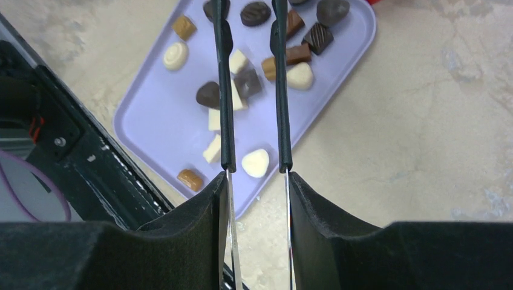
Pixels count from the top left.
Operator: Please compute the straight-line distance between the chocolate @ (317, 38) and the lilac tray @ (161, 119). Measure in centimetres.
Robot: 22.1 centimetres
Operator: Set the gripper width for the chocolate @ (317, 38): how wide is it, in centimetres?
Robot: 2.6 centimetres
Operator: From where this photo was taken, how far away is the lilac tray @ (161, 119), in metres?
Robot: 0.350 metres
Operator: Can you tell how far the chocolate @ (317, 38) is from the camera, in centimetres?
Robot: 28.5 centimetres
